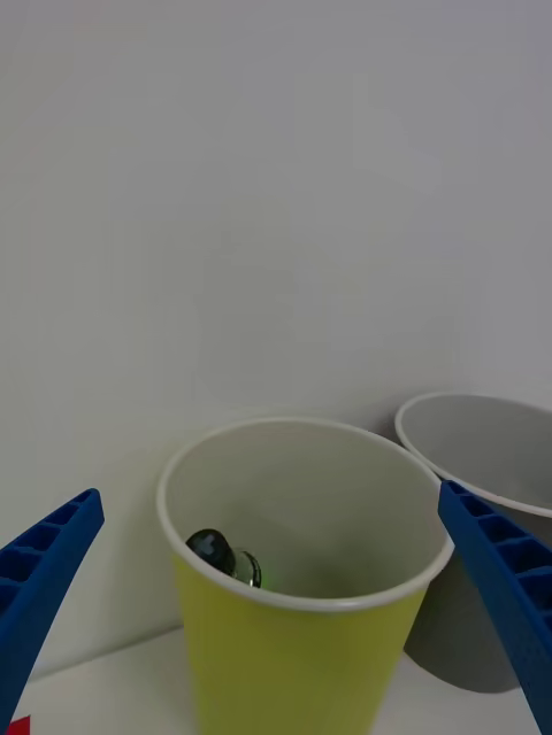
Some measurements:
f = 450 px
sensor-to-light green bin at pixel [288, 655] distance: 26.4 cm
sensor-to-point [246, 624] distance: 25.6 cm
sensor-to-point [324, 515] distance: 42.0 cm
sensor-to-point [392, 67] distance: 37.1 cm
